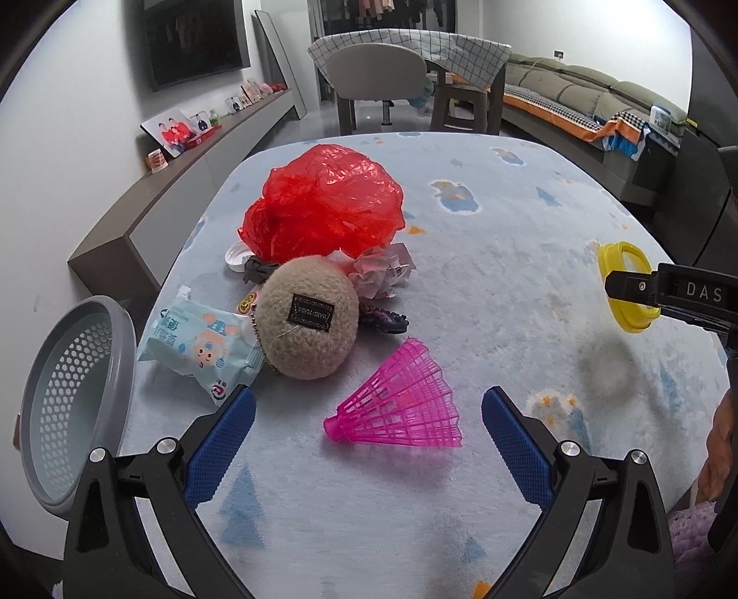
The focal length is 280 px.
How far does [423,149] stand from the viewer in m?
0.429

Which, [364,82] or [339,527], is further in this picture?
[364,82]

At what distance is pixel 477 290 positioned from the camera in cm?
22.1

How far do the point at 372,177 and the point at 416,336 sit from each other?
0.364 ft

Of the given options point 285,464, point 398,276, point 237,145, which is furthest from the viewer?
point 237,145

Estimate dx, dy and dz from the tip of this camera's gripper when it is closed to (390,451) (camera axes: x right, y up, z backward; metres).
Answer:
(0.012, -0.047, -0.016)

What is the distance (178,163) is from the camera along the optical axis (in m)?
0.755

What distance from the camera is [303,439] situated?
0.153 m

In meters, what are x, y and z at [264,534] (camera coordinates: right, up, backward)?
(-0.060, -0.127, -0.114)

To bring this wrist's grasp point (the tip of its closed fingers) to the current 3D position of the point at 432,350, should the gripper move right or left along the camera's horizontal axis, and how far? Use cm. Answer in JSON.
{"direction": "right", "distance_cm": 4.3}

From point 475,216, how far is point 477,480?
0.262 metres

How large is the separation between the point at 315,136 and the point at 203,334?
2321 mm

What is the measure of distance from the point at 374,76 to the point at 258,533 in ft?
3.635

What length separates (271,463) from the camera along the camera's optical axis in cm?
14.3

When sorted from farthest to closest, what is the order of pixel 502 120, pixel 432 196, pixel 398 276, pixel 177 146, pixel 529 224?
pixel 502 120
pixel 177 146
pixel 432 196
pixel 529 224
pixel 398 276

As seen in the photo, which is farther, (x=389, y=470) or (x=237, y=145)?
(x=237, y=145)

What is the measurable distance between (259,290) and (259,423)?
9.5 centimetres

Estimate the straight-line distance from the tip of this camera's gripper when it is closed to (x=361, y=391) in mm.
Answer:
24

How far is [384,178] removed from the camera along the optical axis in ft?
0.551

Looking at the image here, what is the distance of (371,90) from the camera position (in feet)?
2.560

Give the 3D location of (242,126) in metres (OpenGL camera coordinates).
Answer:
(-0.659, 0.940, -1.133)

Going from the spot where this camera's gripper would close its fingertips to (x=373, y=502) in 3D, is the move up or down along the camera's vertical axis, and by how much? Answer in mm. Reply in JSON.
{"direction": "down", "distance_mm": 71}

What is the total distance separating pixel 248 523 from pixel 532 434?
0.507ft

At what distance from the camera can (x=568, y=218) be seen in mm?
292

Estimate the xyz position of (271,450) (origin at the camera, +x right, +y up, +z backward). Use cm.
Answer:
(-5.9, -8.6, -14.8)

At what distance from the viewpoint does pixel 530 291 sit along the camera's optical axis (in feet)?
0.713

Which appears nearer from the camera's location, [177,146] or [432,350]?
[432,350]
